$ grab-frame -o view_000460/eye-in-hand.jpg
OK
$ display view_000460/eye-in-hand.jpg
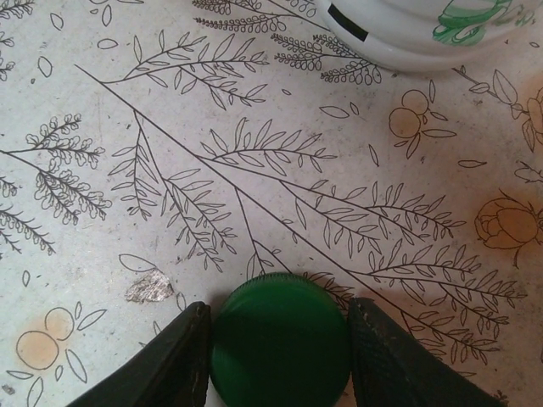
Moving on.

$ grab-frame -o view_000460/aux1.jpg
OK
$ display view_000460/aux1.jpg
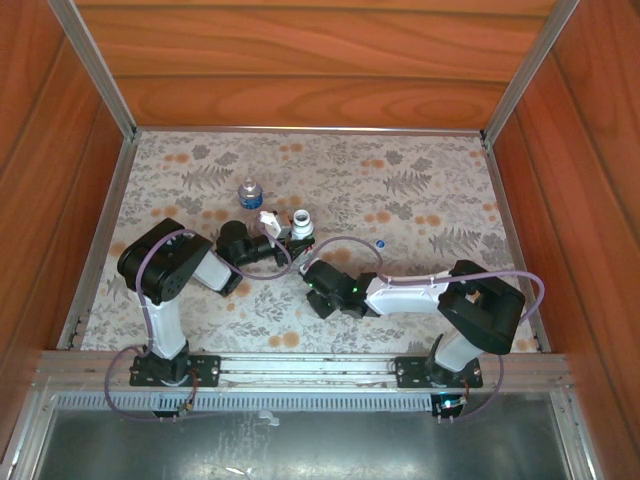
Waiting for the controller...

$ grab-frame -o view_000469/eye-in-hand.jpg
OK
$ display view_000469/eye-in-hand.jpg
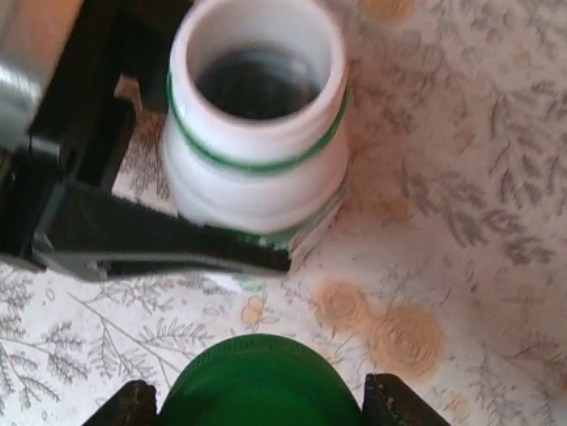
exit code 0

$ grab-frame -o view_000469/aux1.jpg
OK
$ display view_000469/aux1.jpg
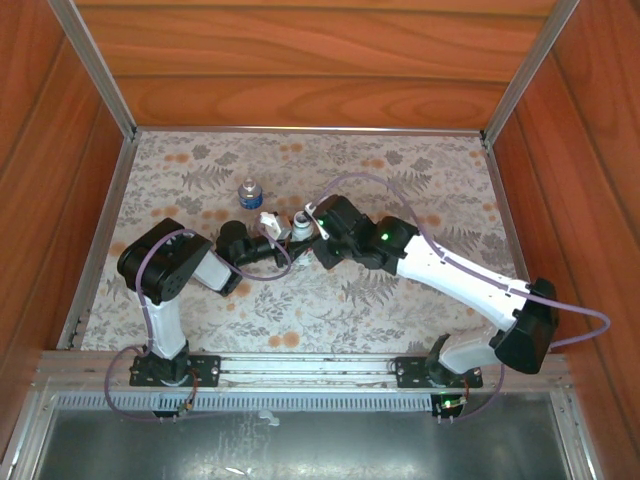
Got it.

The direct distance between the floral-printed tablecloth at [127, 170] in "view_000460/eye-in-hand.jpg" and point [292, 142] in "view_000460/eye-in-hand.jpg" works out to 51 millimeters.
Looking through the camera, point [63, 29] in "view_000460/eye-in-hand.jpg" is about 104 millimeters away.
